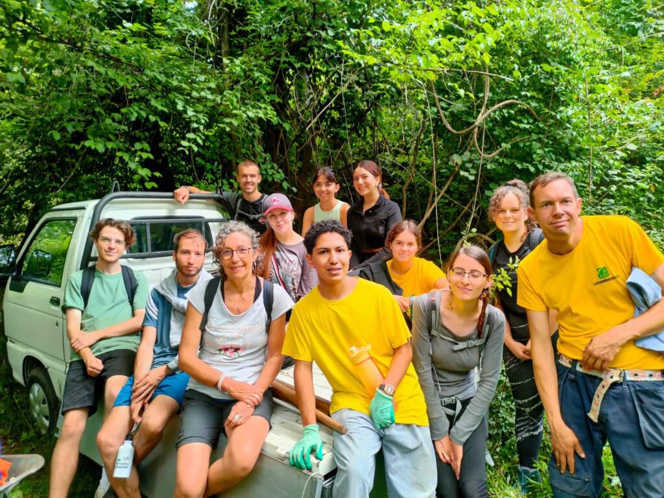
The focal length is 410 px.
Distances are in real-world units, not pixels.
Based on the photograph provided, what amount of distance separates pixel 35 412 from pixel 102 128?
3131 millimetres

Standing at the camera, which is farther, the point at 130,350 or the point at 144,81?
the point at 144,81

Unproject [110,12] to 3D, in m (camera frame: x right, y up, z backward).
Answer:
(-3.28, 3.50, -6.08)

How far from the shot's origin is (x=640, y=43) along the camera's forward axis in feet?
22.4

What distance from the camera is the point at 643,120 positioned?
488 cm

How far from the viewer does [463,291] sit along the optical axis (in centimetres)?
237

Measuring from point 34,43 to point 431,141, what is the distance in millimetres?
5105

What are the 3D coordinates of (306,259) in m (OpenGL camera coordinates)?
(-0.21, -0.09, -3.45)

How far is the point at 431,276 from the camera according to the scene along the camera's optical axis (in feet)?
10.4

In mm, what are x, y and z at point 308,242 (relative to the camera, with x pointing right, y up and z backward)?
(-146, 42, -2535)

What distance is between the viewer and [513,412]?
352 cm

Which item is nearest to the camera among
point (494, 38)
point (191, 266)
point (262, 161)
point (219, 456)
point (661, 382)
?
point (661, 382)

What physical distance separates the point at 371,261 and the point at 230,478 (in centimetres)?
193

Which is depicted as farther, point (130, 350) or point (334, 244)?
point (130, 350)

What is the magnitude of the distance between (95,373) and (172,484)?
3.32 ft

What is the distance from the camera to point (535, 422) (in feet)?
9.27

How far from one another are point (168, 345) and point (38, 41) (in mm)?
3523

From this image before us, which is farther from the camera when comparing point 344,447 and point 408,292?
point 408,292

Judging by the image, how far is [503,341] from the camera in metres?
2.49

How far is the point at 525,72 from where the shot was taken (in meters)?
5.41

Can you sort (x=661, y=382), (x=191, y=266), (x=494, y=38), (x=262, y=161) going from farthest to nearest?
(x=262, y=161)
(x=494, y=38)
(x=191, y=266)
(x=661, y=382)

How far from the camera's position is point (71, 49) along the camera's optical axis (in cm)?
450

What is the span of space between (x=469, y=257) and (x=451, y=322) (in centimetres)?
40
